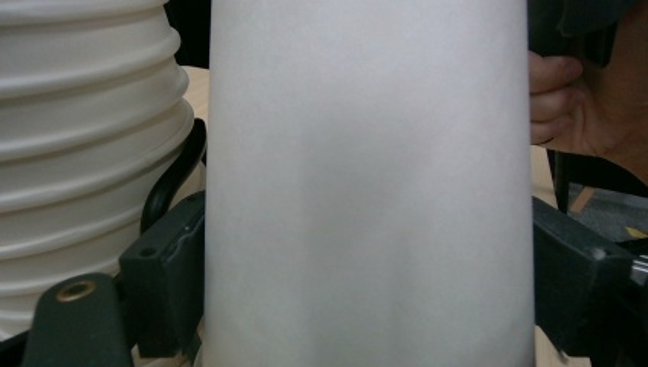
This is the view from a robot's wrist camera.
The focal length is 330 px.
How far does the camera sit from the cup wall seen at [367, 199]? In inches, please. 2.1 in
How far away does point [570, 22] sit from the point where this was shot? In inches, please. 3.3 in
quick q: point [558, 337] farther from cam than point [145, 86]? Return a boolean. False
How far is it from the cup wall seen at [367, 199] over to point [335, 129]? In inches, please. 0.5 in
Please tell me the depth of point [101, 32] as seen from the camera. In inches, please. 3.0 in
